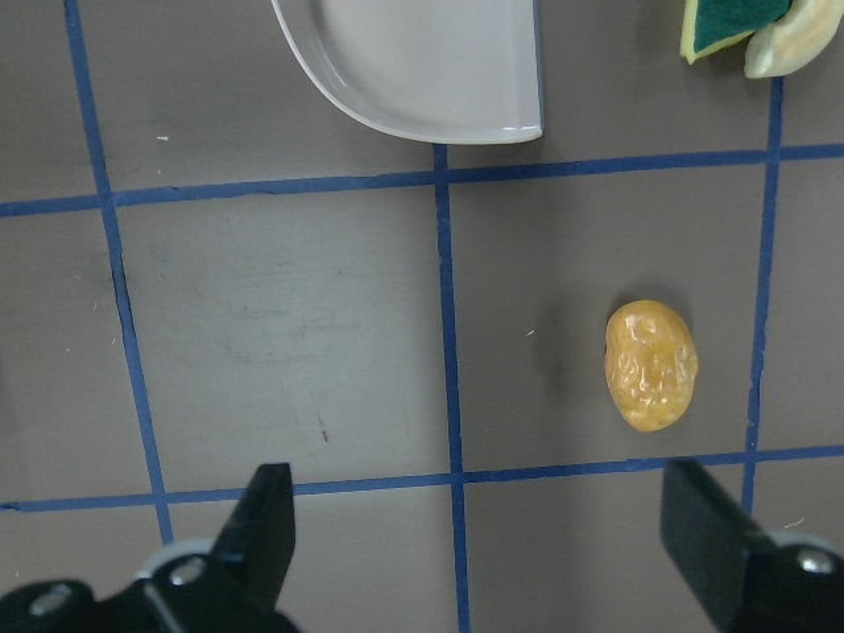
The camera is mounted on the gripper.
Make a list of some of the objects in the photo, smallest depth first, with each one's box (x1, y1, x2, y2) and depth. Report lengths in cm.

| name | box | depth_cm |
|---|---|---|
| white plastic dustpan | [273, 0, 542, 144] | 41.8 |
| orange oval toy food | [605, 299, 698, 433] | 42.8 |

